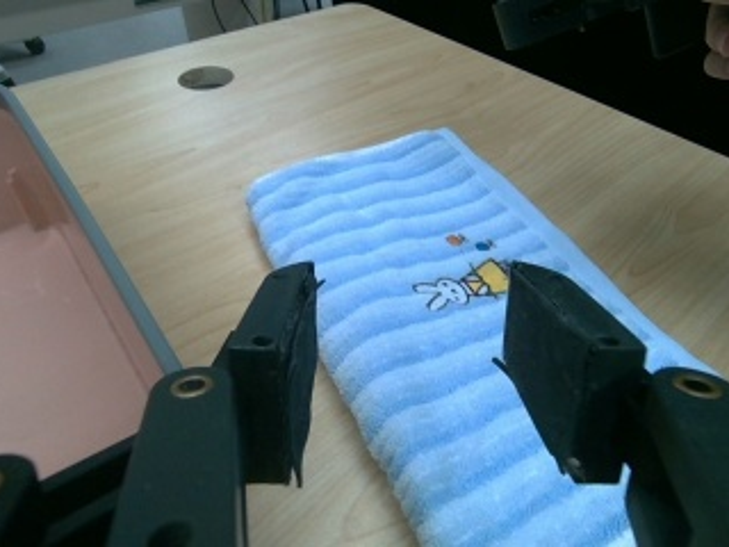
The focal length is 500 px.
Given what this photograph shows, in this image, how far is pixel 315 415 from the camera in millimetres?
219

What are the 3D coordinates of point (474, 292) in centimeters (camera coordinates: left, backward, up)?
(-5.7, -25.7, -1.0)

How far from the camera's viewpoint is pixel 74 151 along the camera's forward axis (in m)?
0.360

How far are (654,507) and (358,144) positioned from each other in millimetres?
337

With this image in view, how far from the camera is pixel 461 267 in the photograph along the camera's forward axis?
269 millimetres

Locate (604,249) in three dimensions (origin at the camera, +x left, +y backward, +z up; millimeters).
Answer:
(-145, -298, 14)

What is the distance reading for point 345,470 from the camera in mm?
202

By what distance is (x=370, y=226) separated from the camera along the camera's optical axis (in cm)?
28.3

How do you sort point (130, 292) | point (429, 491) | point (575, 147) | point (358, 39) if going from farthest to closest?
point (358, 39), point (575, 147), point (429, 491), point (130, 292)

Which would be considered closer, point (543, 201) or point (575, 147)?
point (543, 201)

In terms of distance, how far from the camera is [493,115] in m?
0.410

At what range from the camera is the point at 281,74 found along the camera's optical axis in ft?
1.495

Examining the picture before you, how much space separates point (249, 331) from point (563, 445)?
5.4cm

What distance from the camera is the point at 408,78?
1.490 feet

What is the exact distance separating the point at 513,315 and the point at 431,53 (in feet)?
1.509

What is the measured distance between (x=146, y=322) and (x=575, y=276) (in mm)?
214

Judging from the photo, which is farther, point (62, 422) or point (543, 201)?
point (543, 201)

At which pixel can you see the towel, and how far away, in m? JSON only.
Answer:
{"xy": [413, 299], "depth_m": 0.245}
